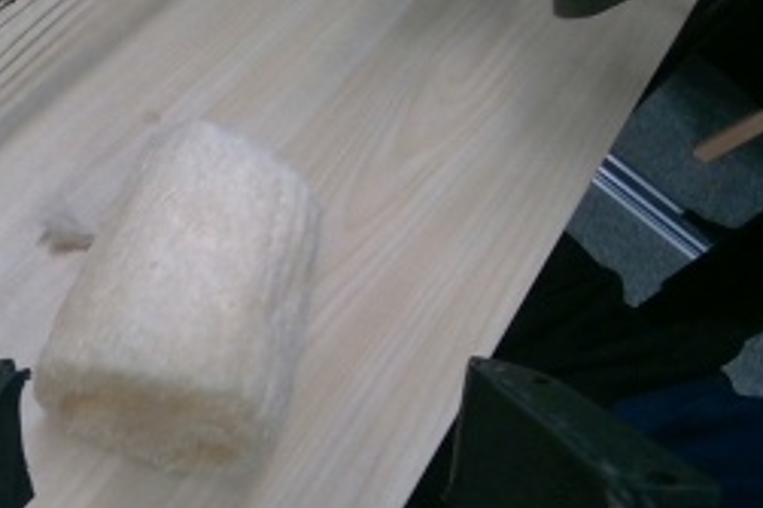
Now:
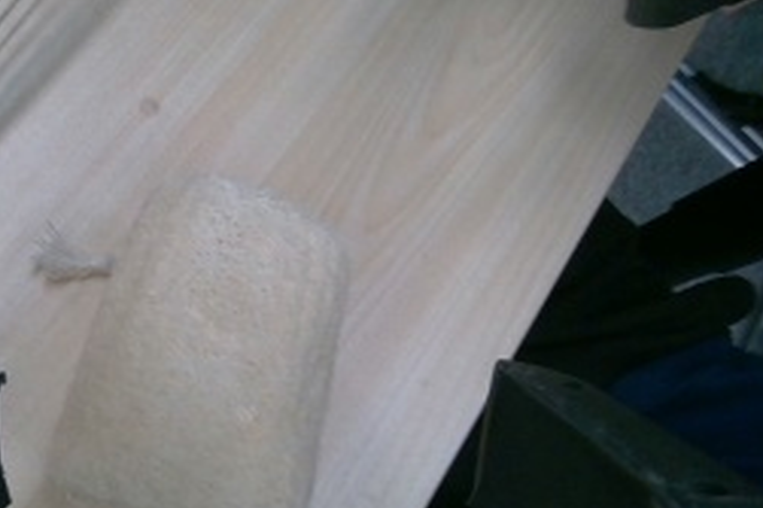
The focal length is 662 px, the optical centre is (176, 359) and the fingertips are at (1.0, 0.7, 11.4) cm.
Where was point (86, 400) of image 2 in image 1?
[74, 296]
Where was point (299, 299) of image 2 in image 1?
[271, 216]
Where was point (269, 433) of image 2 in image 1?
[241, 315]
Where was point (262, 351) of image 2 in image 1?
[236, 250]
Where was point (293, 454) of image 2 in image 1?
[263, 340]
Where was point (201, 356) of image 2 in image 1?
[181, 251]
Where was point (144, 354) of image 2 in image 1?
[129, 251]
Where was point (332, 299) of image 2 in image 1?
[302, 225]
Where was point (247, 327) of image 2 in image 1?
[223, 231]
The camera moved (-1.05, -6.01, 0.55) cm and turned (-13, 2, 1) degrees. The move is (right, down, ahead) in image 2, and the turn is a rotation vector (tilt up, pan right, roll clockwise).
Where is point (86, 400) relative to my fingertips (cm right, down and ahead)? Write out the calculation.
In image 1: (74, 296)
Lens distortion: small
With the camera's turn undone = (74, 296) rotated by (13, -2, -1) degrees = (42, 140)
Parallax in y = 140 - 400 = -260 px
Pixels from centre = 140 - 359 = -219 px
Depth = (focal length · move down - pixels from centre · move ahead) / parallax = (662 · (-6.01) - (-219) · 0.55) / (-260) = (-3978.62 - (-120.45)) / (-260) = -3858.17 / (-260) = 14.8 cm
Right of the camera = (x - centre x) · depth / focal length = (86 - 176) · 14.8 / 662 = -2.0 cm
Down from the camera = (y - centre y) · depth / focal length = (400 - 359) · 14.8 / 662 = 0.9 cm
Offset = (right, down, depth) - fingertips = (-2.0, 0.9, 14.8) - (1.0, 0.7, 11.4) = (-3.0, 0.2, 3.4) cm
Would closing now pinch that exact spot? no
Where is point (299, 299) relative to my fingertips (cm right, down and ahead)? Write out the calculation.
In image 1: (271, 216)
Lens distortion: small
With the camera's turn undone = (271, 216) rotated by (13, -2, -1) degrees = (250, 47)
Parallax in y = 47 - 299 = -252 px
Pixels from centre = 47 - 359 = -312 px
Depth = (focal length · move down - pixels from centre · move ahead) / parallax = (662 · (-6.01) - (-312) · 0.55) / (-252) = (-3978.62 - (-171.6)) / (-252) = -3807.02 / (-252) = 15.1 cm
Right of the camera = (x - centre x) · depth / focal length = (299 - 176) · 15.1 / 662 = 2.8 cm
Down from the camera = (y - centre y) · depth / focal length = (299 - 359) · 15.1 / 662 = -1.4 cm
Offset = (right, down, depth) - fingertips = (2.8, -1.4, 15.1) - (1.0, 0.7, 11.4) = (1.8, -2.1, 3.7) cm
Would closing now pinch that exact spot? no
